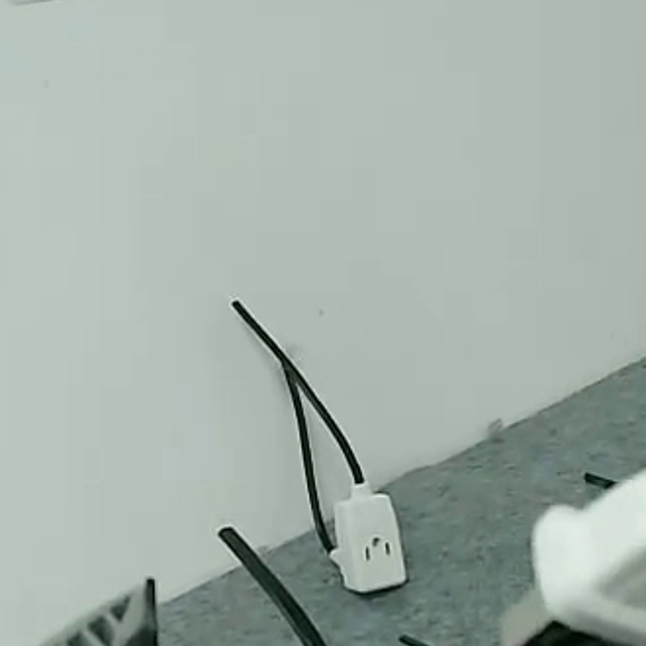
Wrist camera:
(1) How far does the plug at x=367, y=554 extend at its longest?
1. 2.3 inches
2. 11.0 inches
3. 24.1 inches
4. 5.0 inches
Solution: 1
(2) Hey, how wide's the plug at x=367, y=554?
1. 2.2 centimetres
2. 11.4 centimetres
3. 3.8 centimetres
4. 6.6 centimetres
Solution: 3
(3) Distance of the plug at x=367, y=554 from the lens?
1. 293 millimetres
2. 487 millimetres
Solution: 2
